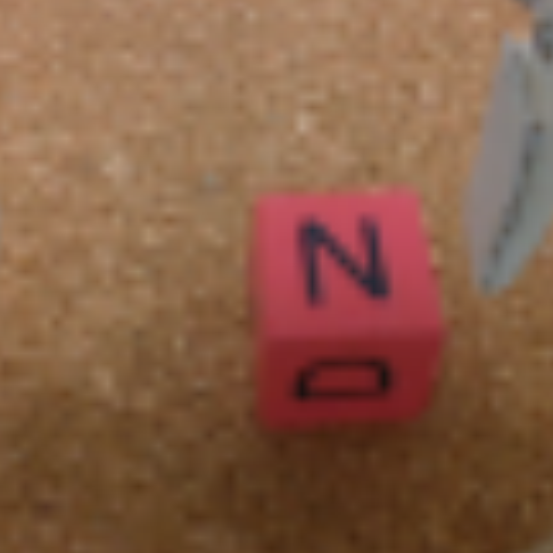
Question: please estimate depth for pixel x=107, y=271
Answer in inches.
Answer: Looks like 9.5 in.

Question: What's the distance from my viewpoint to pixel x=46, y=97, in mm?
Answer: Looks like 273 mm.

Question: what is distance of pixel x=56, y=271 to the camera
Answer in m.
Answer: Pixel x=56, y=271 sits about 0.242 m away.

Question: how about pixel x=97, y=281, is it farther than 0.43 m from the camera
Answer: nope

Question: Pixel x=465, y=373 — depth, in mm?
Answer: The camera is 230 mm from pixel x=465, y=373.

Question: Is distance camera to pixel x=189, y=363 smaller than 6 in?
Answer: nope

